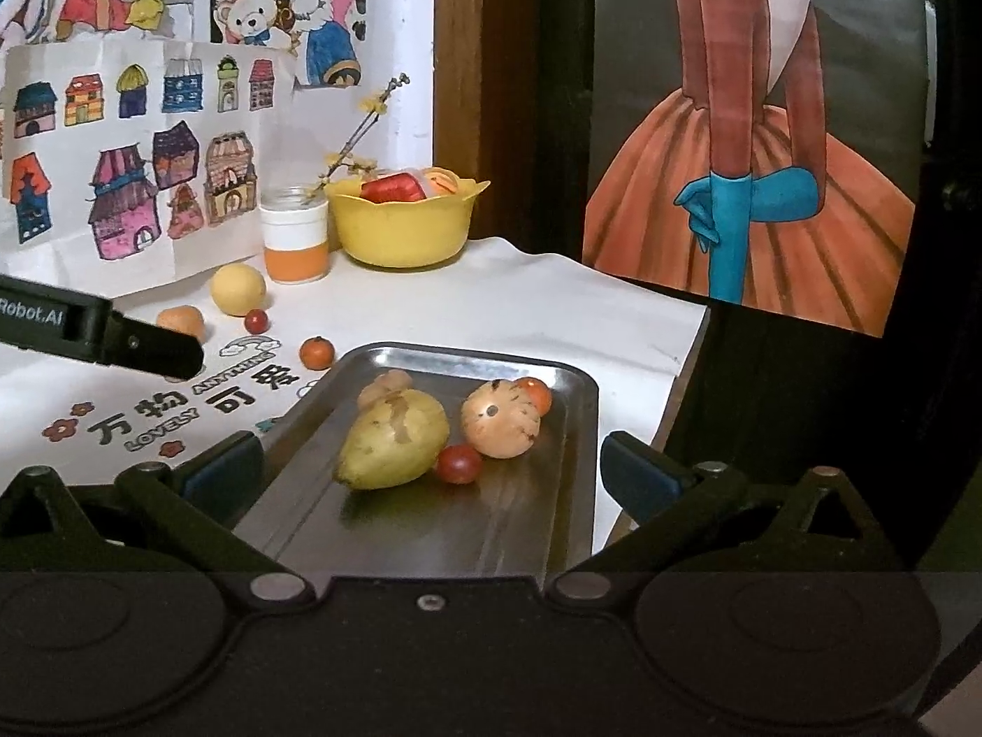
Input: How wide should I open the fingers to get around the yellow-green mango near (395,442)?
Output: About 5.2 centimetres.
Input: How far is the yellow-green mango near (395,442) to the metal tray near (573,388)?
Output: Estimated: 17.2 centimetres.
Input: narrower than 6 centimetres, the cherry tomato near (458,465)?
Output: yep
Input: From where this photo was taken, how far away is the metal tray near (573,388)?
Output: I'd say 39.5 centimetres.
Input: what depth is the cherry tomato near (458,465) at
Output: I'd estimate 29.8 centimetres.
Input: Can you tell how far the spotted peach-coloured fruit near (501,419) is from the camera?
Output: 31.0 centimetres or so.
